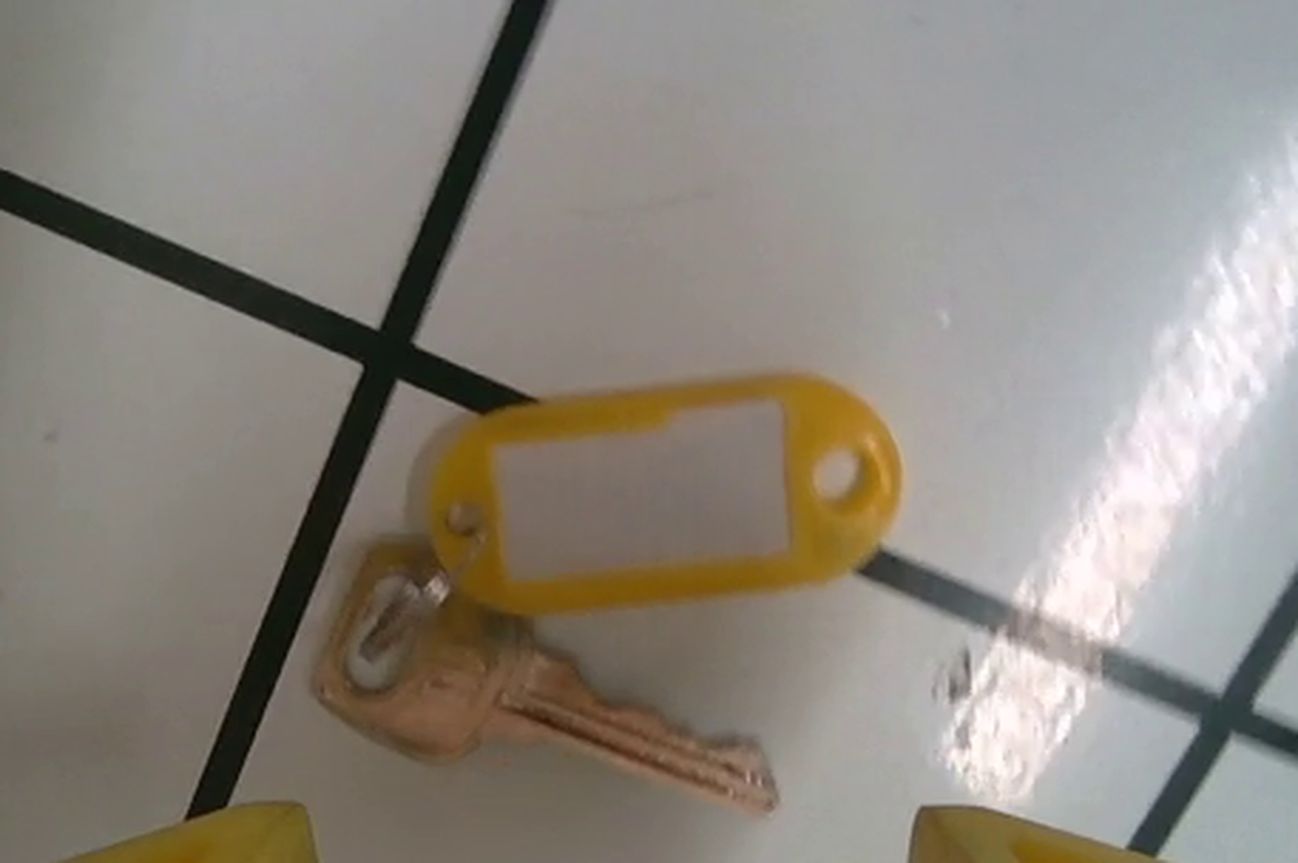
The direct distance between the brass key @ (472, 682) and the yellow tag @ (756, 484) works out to 1.5 inches.
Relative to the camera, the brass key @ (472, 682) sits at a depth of 4.8 inches.
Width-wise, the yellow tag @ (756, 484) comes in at 0.9 inches.
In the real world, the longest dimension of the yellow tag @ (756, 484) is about 1.9 inches.
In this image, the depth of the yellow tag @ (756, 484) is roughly 4.6 inches.
